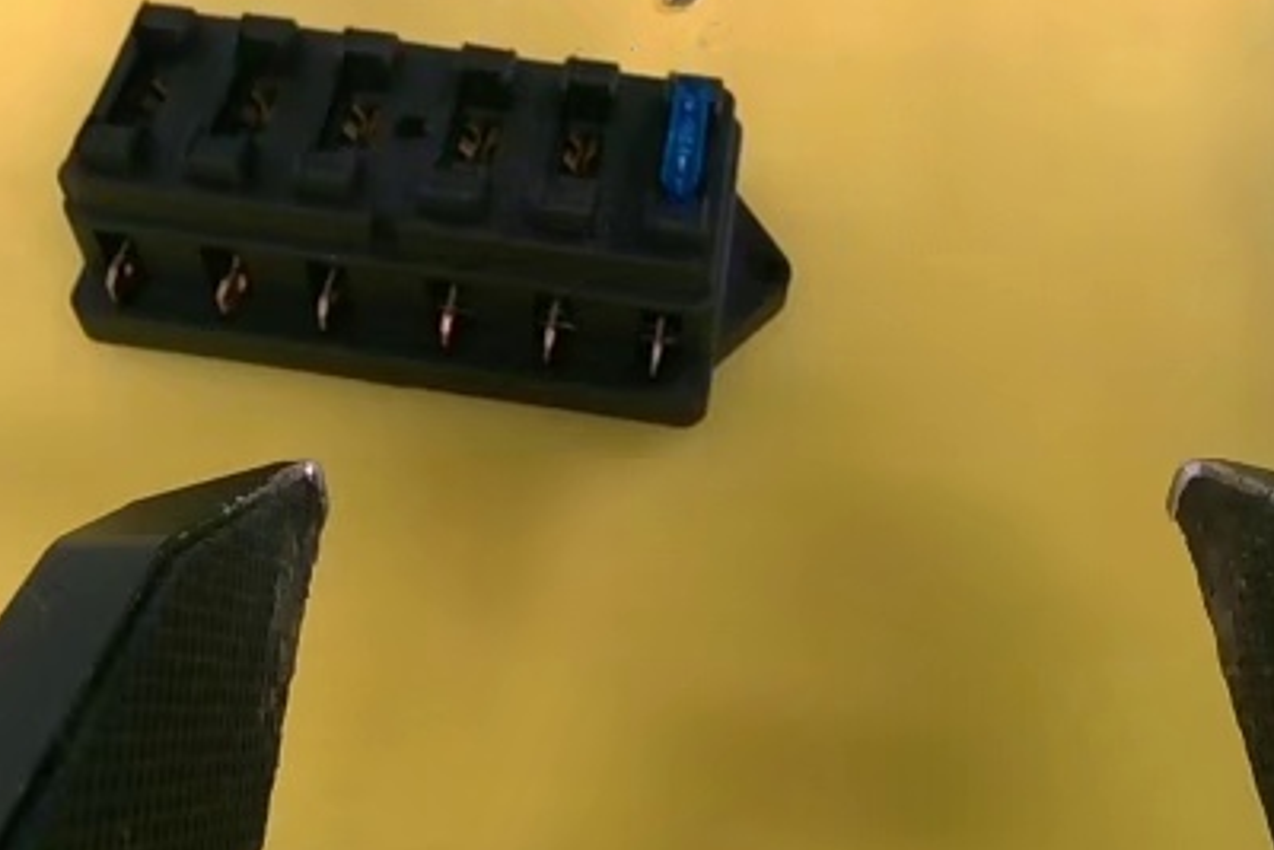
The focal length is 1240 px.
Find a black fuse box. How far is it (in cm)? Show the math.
Pixel: (351, 202)
Edges: (69, 160), (788, 265)
Size in pixels = √((788 - 69)² + (265 - 160)²) = 727 px
Actual size ≈ 10.7 cm
Distance = focal length × actual size / size in pixels = 1240 × 10.7 / 727 = 18.3 cm
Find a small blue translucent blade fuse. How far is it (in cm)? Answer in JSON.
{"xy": [683, 167], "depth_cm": 17.0}
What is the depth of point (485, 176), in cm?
17.0
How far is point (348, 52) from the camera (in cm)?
18.0
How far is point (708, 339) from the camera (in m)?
0.179
